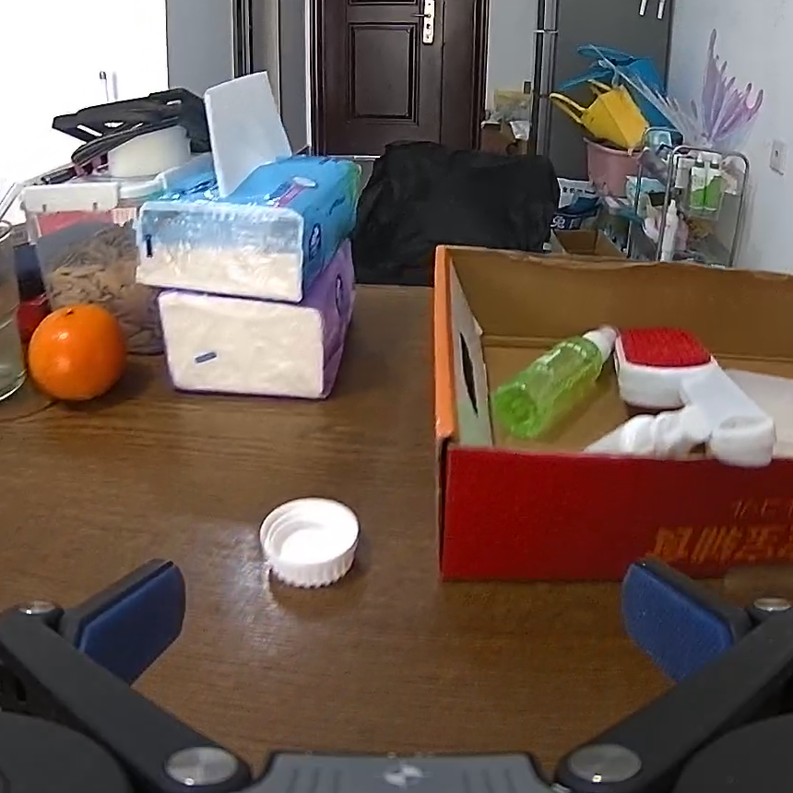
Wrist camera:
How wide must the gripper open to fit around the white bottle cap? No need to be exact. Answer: Roughly 4cm
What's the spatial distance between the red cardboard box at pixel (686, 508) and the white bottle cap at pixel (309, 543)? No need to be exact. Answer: Roughly 16cm
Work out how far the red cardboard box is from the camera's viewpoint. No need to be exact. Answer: Roughly 26cm
